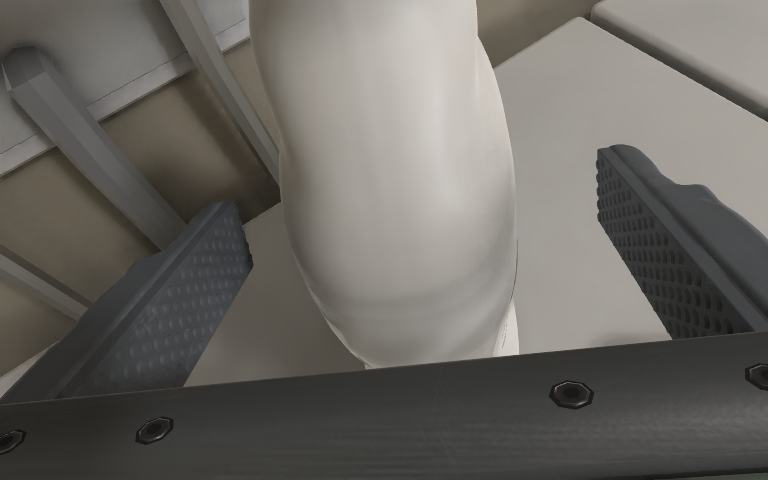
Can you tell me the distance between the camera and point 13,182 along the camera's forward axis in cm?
35.1

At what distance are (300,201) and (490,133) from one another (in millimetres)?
48

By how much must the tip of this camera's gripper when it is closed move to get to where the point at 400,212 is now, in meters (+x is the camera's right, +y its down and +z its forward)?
(-0.006, 0.003, -0.056)

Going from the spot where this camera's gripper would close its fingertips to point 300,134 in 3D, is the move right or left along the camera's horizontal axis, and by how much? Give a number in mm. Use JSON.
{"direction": "left", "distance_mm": 27}

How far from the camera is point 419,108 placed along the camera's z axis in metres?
0.122

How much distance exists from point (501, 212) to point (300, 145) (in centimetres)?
5.0

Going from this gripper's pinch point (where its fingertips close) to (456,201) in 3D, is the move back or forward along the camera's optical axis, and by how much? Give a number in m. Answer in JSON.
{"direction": "back", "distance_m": 0.054}

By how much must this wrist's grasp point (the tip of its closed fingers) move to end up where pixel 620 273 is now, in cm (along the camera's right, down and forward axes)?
(11.7, 2.7, 13.2)

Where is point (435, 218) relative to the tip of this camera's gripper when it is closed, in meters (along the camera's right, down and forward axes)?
(0.002, 0.004, -0.055)

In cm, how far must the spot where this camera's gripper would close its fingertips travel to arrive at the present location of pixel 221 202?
6.0

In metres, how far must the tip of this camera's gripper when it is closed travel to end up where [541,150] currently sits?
0.216

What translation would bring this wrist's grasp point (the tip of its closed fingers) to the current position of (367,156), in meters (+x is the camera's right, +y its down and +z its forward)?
(-0.013, -0.008, -0.060)

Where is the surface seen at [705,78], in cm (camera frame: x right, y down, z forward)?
(21.3, -10.7, 39.3)

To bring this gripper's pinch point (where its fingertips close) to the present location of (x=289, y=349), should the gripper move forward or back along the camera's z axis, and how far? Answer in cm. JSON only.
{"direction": "forward", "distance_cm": 14.4}

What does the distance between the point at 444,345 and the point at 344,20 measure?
8.6cm

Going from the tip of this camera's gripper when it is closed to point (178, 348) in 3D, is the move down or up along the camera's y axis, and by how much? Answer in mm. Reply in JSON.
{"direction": "down", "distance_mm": 35}

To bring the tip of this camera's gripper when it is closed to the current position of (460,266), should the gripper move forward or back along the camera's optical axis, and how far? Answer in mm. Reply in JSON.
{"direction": "back", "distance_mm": 49}

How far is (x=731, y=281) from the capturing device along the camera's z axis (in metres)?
0.100

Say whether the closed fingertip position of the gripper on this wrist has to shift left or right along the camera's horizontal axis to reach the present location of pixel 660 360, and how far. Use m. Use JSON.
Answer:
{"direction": "right", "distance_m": 0.023}

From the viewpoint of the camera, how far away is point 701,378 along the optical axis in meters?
0.065
